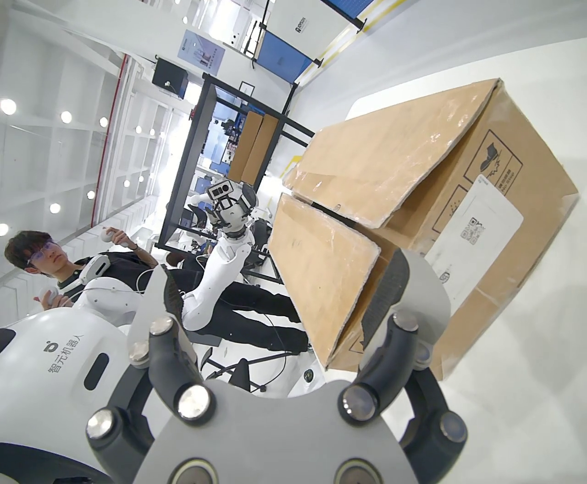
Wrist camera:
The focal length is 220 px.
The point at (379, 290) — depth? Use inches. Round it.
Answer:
4 in.
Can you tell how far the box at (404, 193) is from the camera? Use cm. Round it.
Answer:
16 cm.
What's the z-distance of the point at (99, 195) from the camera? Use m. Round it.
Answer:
4.54 m.
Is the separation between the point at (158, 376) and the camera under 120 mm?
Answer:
Yes.
